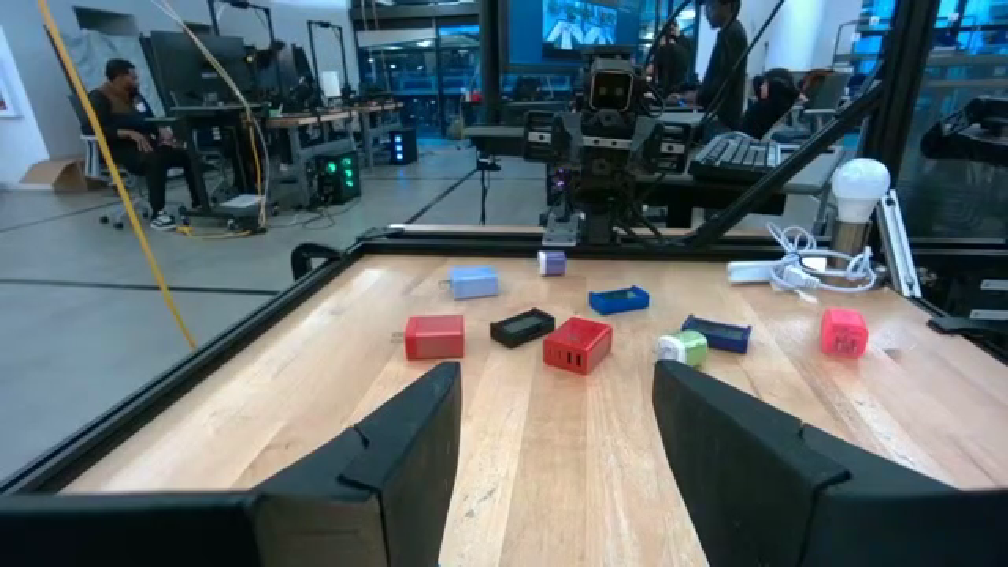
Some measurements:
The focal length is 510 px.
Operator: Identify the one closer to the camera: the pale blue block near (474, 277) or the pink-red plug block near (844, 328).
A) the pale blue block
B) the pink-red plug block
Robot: B) the pink-red plug block
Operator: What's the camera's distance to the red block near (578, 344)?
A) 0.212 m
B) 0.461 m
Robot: B) 0.461 m
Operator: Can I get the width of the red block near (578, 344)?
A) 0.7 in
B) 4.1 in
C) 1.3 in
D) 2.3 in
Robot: D) 2.3 in
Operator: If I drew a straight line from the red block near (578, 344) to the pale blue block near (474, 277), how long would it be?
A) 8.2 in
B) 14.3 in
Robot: A) 8.2 in
